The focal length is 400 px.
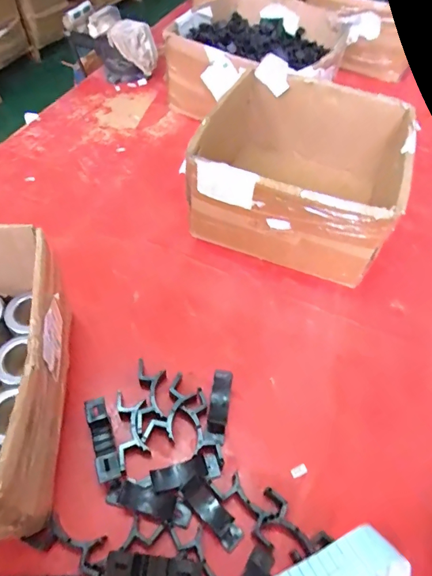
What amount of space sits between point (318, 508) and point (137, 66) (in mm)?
1070

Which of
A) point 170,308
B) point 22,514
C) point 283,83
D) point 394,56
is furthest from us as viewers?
point 394,56

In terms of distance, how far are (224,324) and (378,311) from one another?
0.836 feet

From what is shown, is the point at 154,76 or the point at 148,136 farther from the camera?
the point at 154,76

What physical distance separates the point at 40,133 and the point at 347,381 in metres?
0.845

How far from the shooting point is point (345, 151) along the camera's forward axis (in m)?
0.816

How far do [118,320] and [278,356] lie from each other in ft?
0.813

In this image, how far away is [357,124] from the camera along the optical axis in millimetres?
778

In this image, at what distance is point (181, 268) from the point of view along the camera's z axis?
0.696 m

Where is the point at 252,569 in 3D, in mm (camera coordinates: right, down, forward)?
(39, 300, 427)

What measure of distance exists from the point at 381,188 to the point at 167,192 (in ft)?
1.430

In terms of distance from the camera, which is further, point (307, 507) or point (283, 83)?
point (283, 83)

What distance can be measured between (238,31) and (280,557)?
3.549ft

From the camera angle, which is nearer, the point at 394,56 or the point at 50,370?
the point at 50,370

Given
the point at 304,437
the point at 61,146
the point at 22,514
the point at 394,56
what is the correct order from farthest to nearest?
the point at 394,56 → the point at 61,146 → the point at 304,437 → the point at 22,514

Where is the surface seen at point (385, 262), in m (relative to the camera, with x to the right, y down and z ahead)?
(0.305, -0.046, 0.723)

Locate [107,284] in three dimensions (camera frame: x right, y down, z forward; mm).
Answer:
(-177, -6, 655)

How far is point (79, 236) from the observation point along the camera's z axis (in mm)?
709

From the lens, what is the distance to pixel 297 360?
1.960 feet

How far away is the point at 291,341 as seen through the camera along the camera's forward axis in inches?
24.26

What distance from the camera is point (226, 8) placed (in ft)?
3.441

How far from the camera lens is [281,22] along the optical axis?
1029 millimetres

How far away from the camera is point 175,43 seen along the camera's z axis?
0.870 metres
